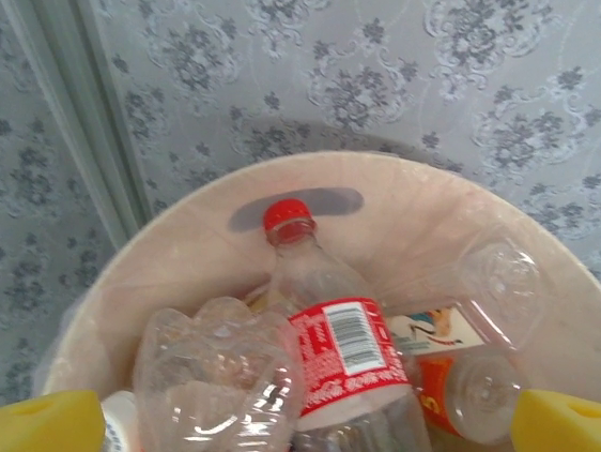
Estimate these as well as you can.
**Question:** State the lateral offset of the red label at column 327, row 341 with respect to the gripper tips.
**Answer:** 0.010 metres right

**Question:** State the lateral offset of the bin at column 168, row 239 with respect to the gripper tips.
**Answer:** 0.072 metres left

**Question:** What forward advance puts the fingertips level with the bin at column 168, row 239?
**Answer:** 0.132 metres

**Question:** how far forward along the tool axis is the red label at column 327, row 341 relative to the finger tips
**Answer:** 0.088 metres

